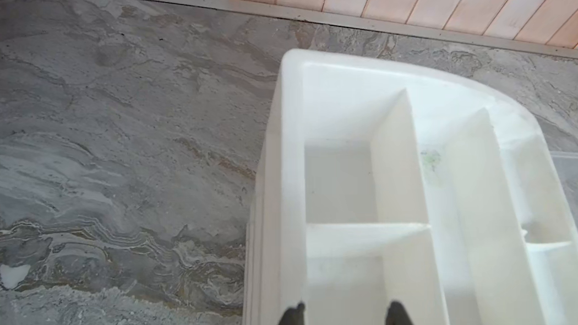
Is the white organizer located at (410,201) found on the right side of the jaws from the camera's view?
Yes
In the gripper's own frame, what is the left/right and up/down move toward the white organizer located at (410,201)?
Right by 2.9cm, down by 2.1cm
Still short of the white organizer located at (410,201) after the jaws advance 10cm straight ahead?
No
